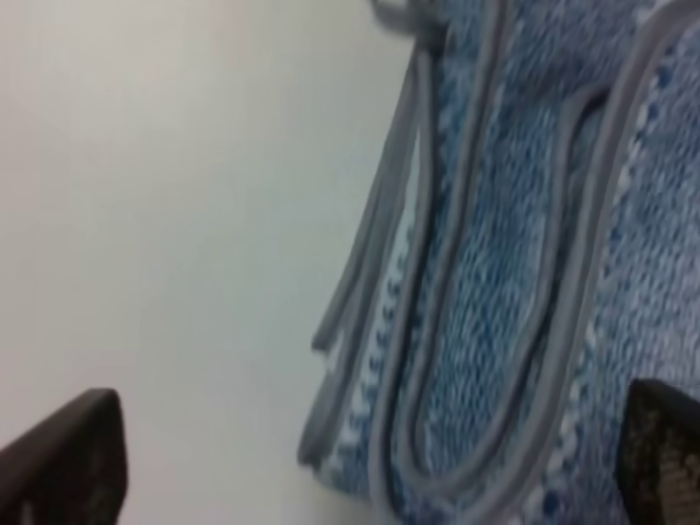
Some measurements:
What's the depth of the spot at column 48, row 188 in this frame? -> 21.2 cm
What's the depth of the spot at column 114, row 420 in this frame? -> 12.1 cm
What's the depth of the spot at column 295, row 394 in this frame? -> 21.3 cm
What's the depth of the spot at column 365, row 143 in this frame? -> 20.5 cm
